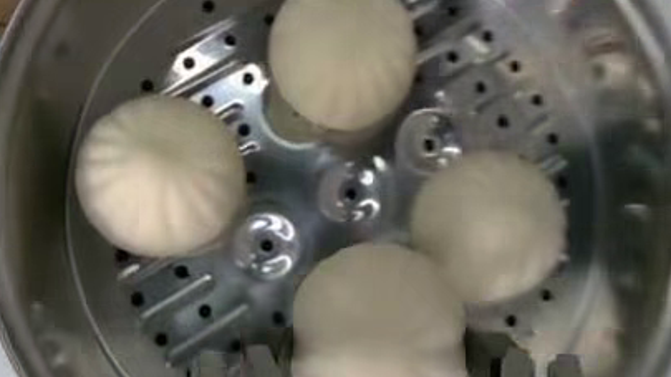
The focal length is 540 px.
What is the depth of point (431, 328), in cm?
21.5
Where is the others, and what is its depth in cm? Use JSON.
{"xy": [159, 174], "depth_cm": 22.7}
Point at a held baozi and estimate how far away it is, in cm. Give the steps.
Location: (376, 318)
Endpoints: (294, 315), (464, 315)
Span in the image = 464 − 294 = 170 px
Real span ≈ 7.1 cm
Depth = focal length × real span / span in the image = 540 × 7.1 / 170 = 22.6 cm
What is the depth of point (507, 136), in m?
0.29
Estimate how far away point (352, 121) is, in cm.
26.9
